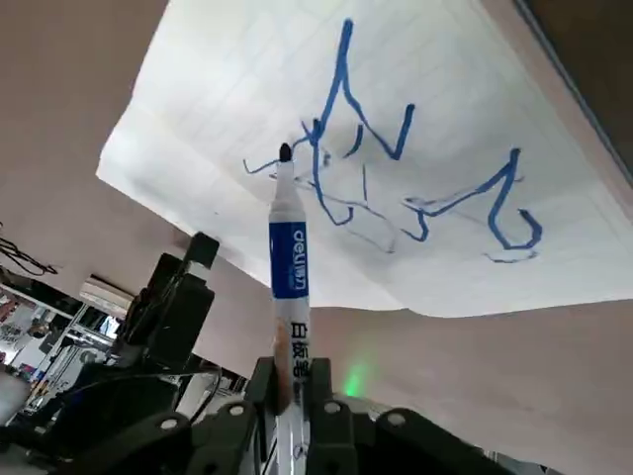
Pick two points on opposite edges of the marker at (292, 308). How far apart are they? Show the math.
Actual size ≈ 1.2 cm
Endpoints: (275, 309), (308, 308)
Apparent size = √((308 - 275)² + (309 - 308)²) = 33 px
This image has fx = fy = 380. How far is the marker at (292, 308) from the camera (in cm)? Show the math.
Depth = focal length · actual size / apparent size = 380 · 1.2 / 33 = 13.8 cm
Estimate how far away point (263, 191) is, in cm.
20.6
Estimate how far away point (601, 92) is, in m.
0.107
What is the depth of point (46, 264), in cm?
86.6
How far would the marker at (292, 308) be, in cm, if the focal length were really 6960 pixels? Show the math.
Depth = focal length · actual size / apparent size = 6960 · 1.2 / 33 = 253.1 cm
